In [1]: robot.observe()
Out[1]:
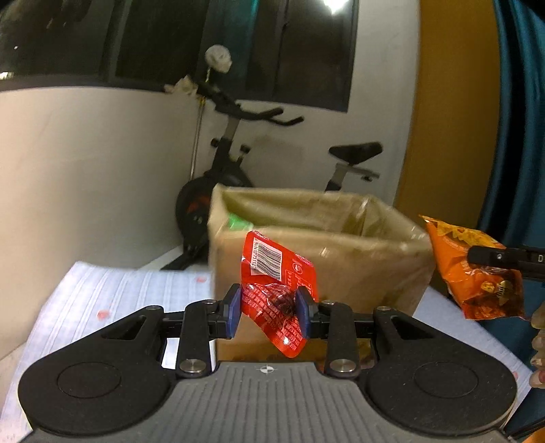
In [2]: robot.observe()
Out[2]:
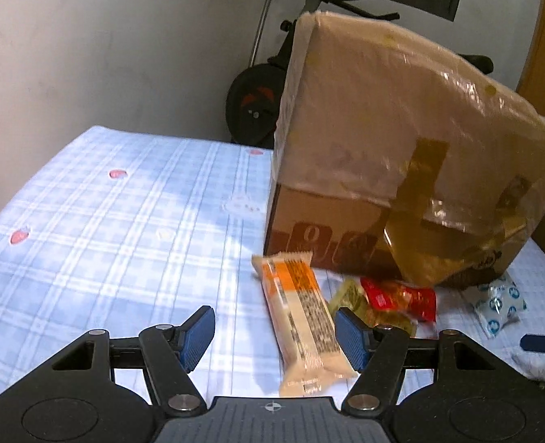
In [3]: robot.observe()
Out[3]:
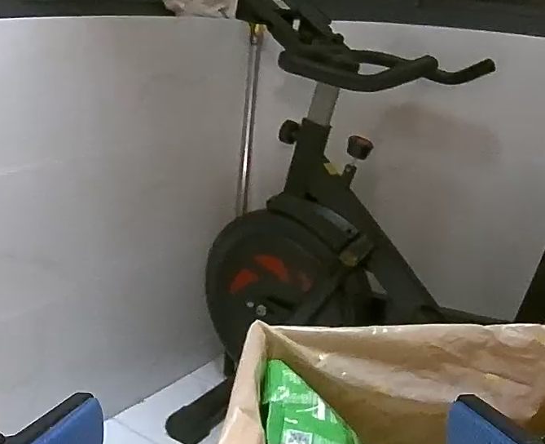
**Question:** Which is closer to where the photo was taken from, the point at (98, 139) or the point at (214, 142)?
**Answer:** The point at (98, 139)

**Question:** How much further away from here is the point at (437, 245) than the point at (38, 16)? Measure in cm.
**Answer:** Approx. 31.5 cm

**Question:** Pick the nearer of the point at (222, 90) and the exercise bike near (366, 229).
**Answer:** The exercise bike near (366, 229)

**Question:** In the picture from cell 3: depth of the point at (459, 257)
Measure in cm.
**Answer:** Approx. 150.7 cm

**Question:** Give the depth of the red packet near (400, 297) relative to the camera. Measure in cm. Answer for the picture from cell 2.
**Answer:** Approx. 26.8 cm

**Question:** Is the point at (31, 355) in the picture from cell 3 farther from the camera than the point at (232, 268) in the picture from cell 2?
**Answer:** Yes

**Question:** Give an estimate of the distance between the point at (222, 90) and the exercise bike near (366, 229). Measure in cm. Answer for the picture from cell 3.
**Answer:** Approx. 61.3 cm

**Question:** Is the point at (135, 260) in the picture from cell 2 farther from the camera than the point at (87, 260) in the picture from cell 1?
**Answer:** No

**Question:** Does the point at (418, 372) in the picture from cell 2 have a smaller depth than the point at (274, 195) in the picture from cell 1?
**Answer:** Yes

